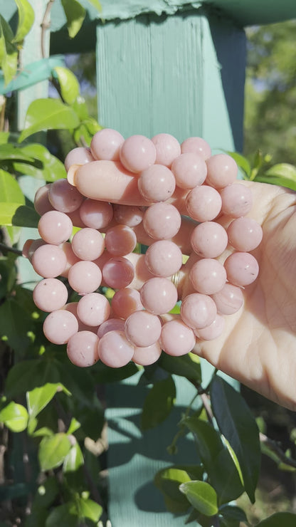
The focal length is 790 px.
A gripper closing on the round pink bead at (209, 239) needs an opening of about 14 mm.
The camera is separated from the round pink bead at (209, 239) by 302 mm.
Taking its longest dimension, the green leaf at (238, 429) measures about 60 mm.
